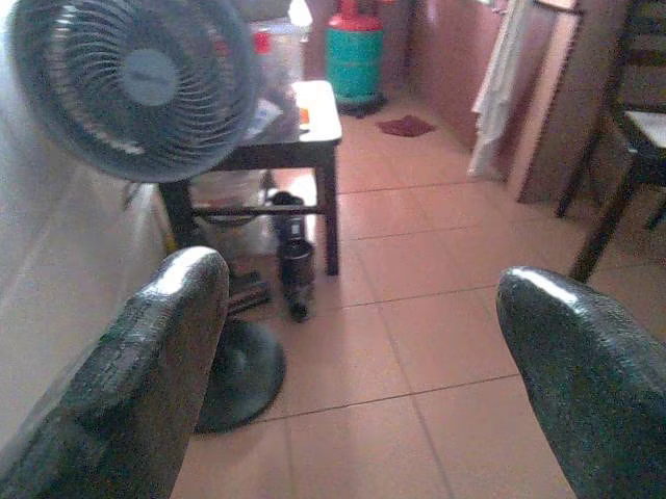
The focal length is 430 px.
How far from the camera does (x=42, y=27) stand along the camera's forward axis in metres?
0.39

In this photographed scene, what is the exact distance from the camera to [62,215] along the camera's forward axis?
0.55 metres

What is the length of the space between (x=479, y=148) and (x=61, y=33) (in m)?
1.27

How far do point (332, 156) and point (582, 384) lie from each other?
2.750ft

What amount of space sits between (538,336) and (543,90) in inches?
51.88

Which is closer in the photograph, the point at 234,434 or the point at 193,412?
the point at 193,412

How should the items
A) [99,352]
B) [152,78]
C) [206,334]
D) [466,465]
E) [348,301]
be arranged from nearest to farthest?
[99,352], [206,334], [152,78], [466,465], [348,301]

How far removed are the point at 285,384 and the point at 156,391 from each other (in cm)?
84.1

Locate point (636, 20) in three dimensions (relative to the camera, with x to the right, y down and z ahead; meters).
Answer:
(0.702, -0.532, 0.988)

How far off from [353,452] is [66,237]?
589 millimetres

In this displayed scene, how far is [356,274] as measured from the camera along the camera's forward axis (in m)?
1.09

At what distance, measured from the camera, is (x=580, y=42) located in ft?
3.53

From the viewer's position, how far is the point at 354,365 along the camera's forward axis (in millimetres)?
894

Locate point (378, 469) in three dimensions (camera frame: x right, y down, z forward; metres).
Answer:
(0.075, 0.395, 0.751)

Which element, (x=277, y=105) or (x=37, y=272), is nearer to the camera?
(x=37, y=272)

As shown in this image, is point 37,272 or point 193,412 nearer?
point 193,412

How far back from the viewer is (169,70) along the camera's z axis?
1.394 ft

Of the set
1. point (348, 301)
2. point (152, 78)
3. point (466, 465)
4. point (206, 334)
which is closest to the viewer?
point (206, 334)

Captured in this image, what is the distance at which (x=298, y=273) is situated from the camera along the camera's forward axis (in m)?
0.90

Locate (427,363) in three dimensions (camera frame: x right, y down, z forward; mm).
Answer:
(194, 246, 900)

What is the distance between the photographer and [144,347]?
6.2 cm

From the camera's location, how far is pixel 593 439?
67 mm

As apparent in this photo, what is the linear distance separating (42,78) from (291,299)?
1.990 ft
